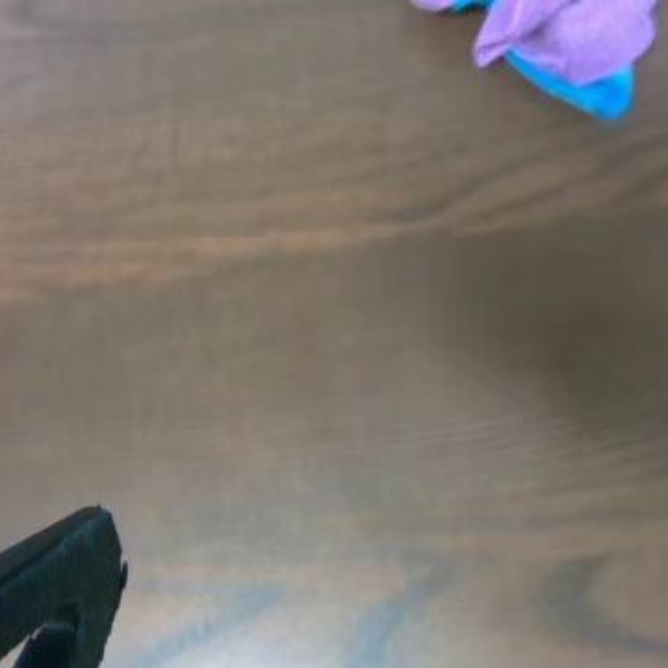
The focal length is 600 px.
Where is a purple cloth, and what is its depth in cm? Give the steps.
Position in the image: (579, 38)
Edges: (477, 42), (652, 42)
Apparent size = 652 − 477 = 175 px
Actual size ≈ 10.6 cm
Distance from the camera = focal length × actual size / apparent size = 600 × 10.6 / 175 = 36.3 cm
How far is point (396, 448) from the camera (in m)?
0.31
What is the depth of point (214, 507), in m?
0.31
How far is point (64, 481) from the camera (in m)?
0.32
